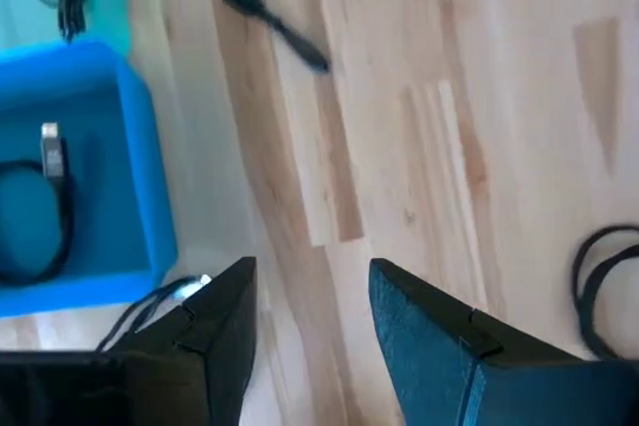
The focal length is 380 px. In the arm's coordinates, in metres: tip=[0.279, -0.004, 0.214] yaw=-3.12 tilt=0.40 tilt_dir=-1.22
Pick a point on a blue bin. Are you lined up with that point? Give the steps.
Blue bin: at (143, 178)
Where the gripper would land: (330, 247)
Gap right in the picture ≈ -0.133 m
Gap up in the picture ≈ 0.053 m
Picture right, in the arm's axes = (cos(yaw), sin(yaw)) = (cos(-3.12), sin(-3.12)) = (-1.000, -0.022)
Picture up, in the arm's axes = (-sin(yaw), cos(yaw)) = (0.022, -1.000)
Move = gap right × picture right + gap up × picture up = -0.133 × (-1.000, -0.022) + 0.053 × (0.022, -1.000) = (0.134, -0.050) m
New position = tip + move = (0.279, -0.004) + (0.134, -0.050) = (0.413, -0.054) m
Distance to move = √(0.134² + (-0.050)²) = 0.143 m
Lined up (within 0.02 m)? 0.143 ≥ 0.02, so no
